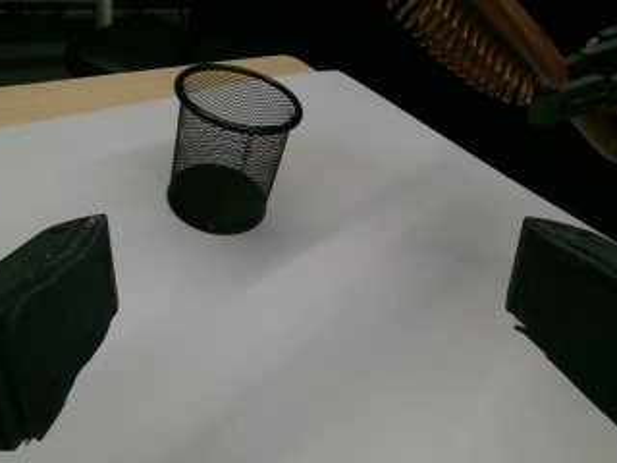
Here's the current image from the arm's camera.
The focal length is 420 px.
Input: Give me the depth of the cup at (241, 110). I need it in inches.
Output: 13.3 in
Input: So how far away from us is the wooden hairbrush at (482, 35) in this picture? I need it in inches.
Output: 8.3 in
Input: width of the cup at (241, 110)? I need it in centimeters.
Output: 7.6 cm
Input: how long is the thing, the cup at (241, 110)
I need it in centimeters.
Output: 12.9 cm
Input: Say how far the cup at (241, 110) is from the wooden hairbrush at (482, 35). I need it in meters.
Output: 0.184 m
